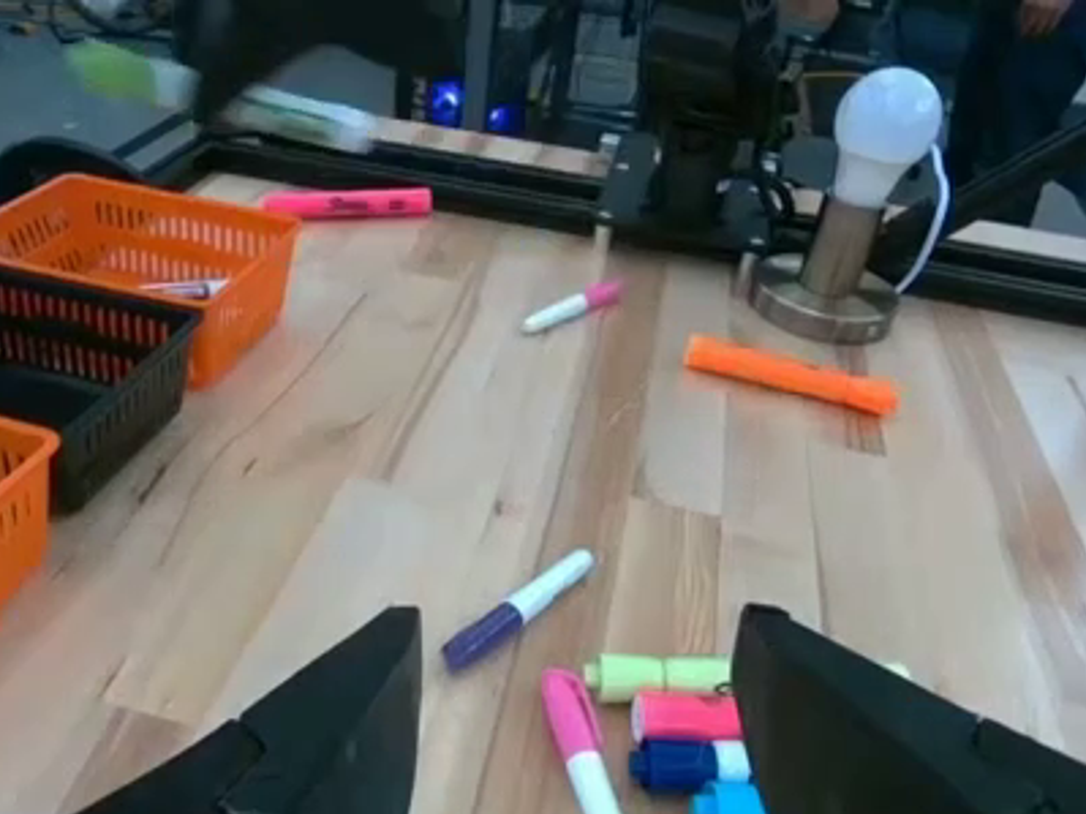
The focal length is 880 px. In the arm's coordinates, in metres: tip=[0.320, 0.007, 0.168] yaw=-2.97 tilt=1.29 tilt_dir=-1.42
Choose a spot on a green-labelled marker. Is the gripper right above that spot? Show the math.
Green-labelled marker: pixel (621, 676)
Where the gripper would land: below the picture
Error right in the picture ≈ 0.042 m
Error up in the picture ≈ 0.149 m
Picture right, in the arm's axes = (cos(yaw), sin(yaw)) = (cos(-2.97), sin(-2.97)) = (-0.985, -0.171)
Picture up, in the arm's axes = (-sin(yaw), cos(yaw)) = (0.171, -0.985)
Move = error right × picture right + error up × picture up = 0.042 × (-0.985, -0.171) + 0.149 × (0.171, -0.985) = (-0.016, -0.154) m
Goal = tip + move = (0.320, 0.007) + (-0.016, -0.154) = (0.304, -0.147) m
Distance to move = √((-0.016)² + (-0.154)²) = 0.155 m
Lined up (within 0.02 m)? 0.155 ≥ 0.02, so no
